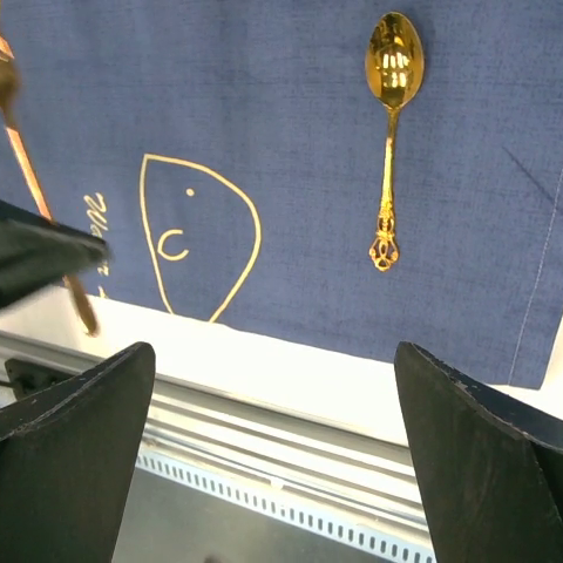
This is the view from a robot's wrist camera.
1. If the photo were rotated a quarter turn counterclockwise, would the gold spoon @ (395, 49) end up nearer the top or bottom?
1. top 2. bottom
1. top
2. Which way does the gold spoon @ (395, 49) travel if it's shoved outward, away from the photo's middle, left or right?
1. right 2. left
1. right
